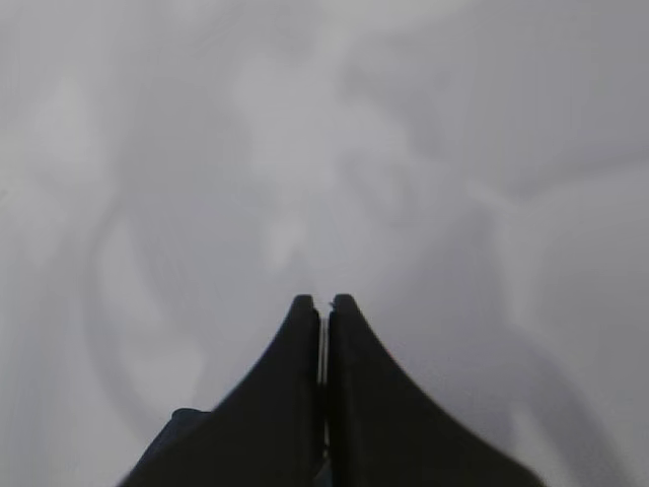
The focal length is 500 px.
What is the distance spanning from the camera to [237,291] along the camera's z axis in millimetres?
246

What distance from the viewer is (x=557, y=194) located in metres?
0.202

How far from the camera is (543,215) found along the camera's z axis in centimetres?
20.2

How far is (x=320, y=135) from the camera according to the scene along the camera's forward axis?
0.248 metres

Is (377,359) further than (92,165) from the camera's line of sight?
No

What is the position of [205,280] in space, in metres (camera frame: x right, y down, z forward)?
(-0.062, 0.028, 0.254)

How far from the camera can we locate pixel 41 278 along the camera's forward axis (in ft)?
0.991

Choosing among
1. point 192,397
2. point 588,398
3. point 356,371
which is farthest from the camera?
point 192,397

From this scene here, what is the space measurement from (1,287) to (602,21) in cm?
35.8

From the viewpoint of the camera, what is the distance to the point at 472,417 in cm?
19.6

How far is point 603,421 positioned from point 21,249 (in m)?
0.322

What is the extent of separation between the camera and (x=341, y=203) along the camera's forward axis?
23.3cm

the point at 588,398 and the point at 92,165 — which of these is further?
the point at 92,165

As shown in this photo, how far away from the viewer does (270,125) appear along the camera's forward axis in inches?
10.26

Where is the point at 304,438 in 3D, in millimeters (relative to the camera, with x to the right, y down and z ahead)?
(-3, 28, 65)

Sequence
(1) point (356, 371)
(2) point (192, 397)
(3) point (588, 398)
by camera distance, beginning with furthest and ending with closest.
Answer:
(2) point (192, 397)
(3) point (588, 398)
(1) point (356, 371)

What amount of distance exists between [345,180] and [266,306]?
2.83 inches

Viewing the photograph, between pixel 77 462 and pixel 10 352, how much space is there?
8.2cm

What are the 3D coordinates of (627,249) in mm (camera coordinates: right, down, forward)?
(112, 9, 187)

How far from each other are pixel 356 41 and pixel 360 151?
0.202ft

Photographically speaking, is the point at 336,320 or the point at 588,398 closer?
the point at 336,320

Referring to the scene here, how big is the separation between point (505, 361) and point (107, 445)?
207 millimetres

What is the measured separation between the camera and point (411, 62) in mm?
242
